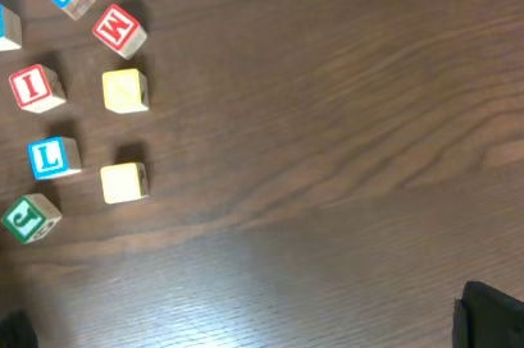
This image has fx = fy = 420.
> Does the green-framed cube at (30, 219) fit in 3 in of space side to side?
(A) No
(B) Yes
B
